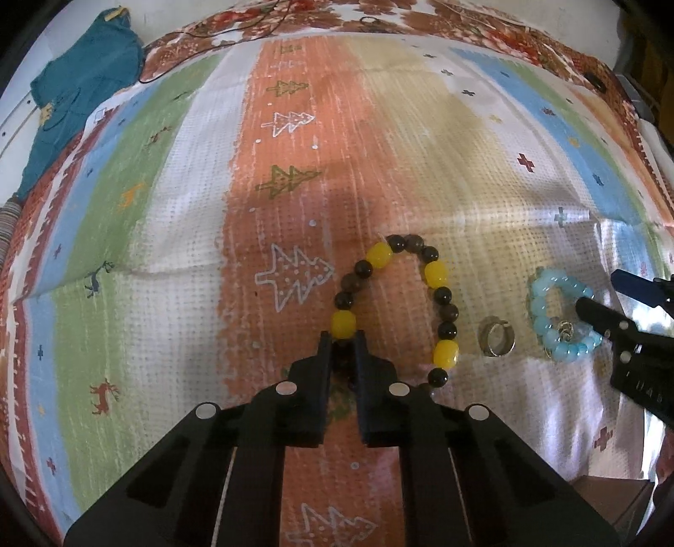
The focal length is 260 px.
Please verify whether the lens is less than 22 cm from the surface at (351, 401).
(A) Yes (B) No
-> A
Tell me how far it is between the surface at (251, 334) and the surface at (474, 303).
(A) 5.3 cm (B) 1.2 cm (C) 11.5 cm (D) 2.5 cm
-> C
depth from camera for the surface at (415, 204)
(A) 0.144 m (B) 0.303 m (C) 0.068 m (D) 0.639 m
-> A
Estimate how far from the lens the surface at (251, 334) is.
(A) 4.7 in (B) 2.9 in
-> A
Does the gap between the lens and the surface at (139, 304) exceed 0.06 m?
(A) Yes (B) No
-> A
